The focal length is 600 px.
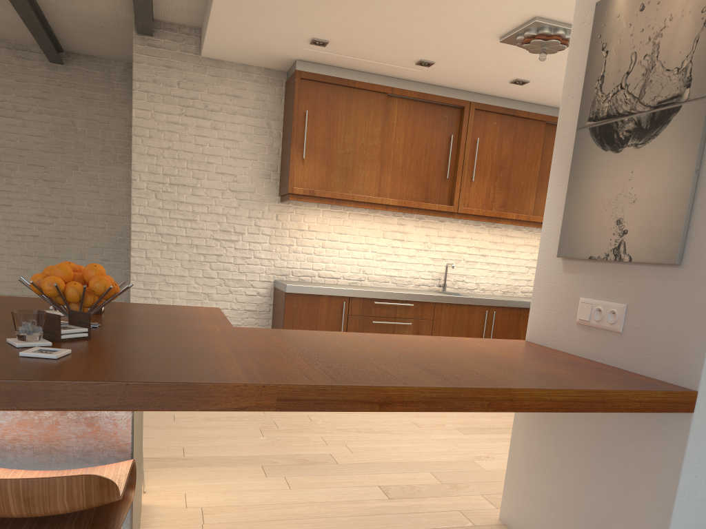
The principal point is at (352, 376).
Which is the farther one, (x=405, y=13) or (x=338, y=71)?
(x=338, y=71)

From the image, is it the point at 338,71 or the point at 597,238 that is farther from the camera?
the point at 338,71

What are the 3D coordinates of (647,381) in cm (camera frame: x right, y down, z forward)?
(99, 2, 203)

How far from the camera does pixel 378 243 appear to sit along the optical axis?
242 inches

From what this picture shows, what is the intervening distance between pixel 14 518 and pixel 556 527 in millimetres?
2093

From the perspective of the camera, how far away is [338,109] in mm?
5318

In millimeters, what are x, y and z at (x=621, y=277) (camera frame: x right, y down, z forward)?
(1015, -375, 2271)

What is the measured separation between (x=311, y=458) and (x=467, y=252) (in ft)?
11.9

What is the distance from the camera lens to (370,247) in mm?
6124

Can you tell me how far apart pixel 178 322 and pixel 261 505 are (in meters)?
1.04

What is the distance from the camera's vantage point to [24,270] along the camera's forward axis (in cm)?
663

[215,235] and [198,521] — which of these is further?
[215,235]

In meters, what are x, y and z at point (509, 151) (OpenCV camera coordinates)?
(1.54, -2.20, 5.89)

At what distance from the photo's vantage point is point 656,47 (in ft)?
6.90

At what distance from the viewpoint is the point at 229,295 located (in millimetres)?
5815

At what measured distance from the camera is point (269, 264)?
231 inches

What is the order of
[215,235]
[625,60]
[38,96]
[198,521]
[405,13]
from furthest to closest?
1. [38,96]
2. [215,235]
3. [405,13]
4. [198,521]
5. [625,60]

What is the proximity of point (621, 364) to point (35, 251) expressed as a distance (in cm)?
641

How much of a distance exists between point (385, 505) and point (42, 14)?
5188 millimetres

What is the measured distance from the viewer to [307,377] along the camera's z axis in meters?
1.62

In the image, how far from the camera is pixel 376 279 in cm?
622

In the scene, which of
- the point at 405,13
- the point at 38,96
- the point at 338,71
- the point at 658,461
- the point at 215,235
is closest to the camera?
the point at 658,461

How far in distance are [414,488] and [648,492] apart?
1.43 meters
